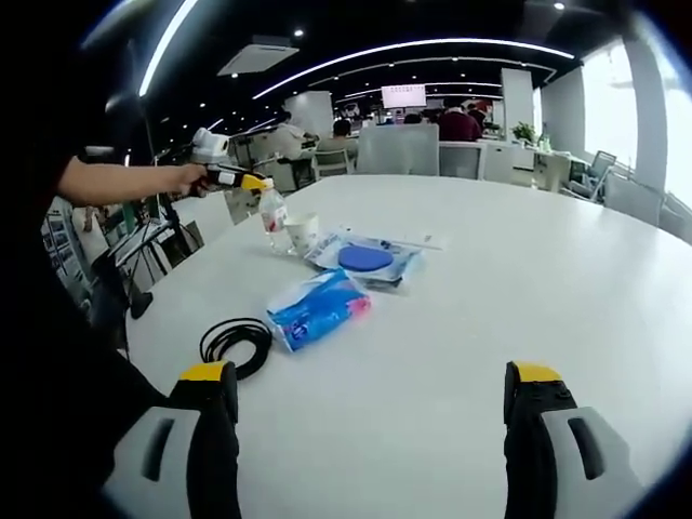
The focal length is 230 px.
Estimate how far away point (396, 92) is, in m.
2.522
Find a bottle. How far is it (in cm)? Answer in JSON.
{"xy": [273, 208], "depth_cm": 46.0}
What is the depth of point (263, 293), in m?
0.410
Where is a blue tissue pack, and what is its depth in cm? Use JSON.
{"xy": [316, 307], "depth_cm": 31.8}
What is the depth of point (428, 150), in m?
1.061
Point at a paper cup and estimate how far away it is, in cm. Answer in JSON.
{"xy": [304, 227], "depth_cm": 45.9}
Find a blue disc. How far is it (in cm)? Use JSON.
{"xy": [357, 258], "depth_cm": 43.7}
